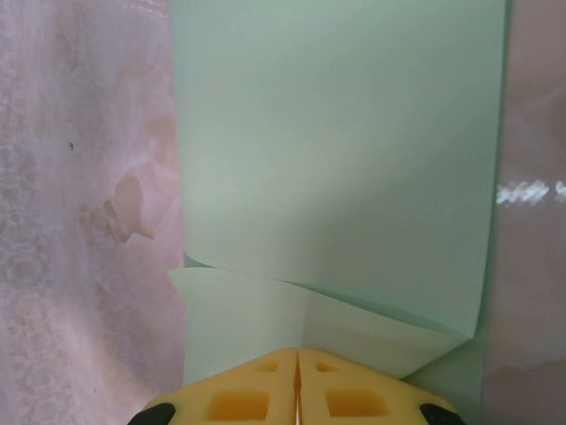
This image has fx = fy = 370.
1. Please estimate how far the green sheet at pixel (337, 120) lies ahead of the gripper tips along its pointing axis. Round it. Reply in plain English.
The gripper's remaining advance to be level with the green sheet at pixel (337, 120) is 1cm.
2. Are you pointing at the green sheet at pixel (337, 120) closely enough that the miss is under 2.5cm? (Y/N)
N
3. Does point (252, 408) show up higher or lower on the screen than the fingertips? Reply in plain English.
In the photo, point (252, 408) appears lower than the fingertips.
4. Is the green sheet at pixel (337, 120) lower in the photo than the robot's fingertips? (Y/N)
N.
